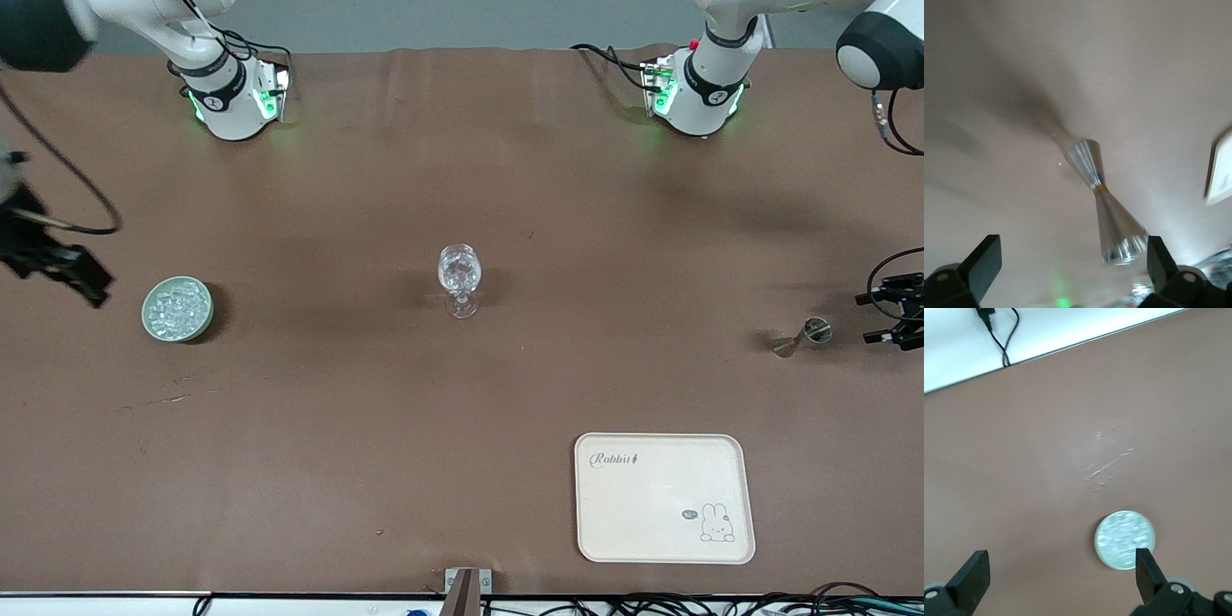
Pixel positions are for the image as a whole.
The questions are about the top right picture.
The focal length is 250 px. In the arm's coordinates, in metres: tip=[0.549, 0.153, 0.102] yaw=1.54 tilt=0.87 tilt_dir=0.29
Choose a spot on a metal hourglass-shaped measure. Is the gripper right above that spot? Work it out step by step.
Metal hourglass-shaped measure: pixel (1100, 195)
Where the gripper would land: (1034, 137)
Gap right in the picture ≈ 0.041 m
Gap up in the picture ≈ -0.037 m
Picture right, in the arm's axes = (cos(yaw), sin(yaw)) = (cos(1.54), sin(1.54)) = (0.031, 1.000)
Picture up, in the arm's axes = (-sin(yaw), cos(yaw)) = (-1.000, 0.031)
Move = gap right × picture right + gap up × picture up = 0.041 × (0.031, 1.000) + (-0.037) × (-1.000, 0.031) = (0.038, 0.040) m
Target = tip + move = (0.549, 0.153) + (0.038, 0.040) = (0.587, 0.193) m
Distance to move = √(0.038² + 0.040²) = 0.055 m
Lined up (within 0.02 m)? 0.055 ≥ 0.02, so no
